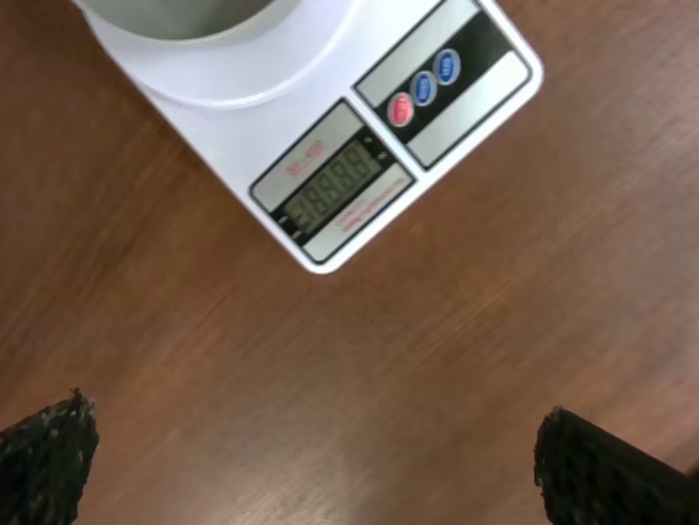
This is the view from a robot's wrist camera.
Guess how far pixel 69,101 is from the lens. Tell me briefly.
Looks like 27 cm.

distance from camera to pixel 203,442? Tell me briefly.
Maybe 29 cm.

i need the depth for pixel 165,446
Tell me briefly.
Approximately 29 cm.

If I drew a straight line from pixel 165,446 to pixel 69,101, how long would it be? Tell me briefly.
I'd say 22 cm.

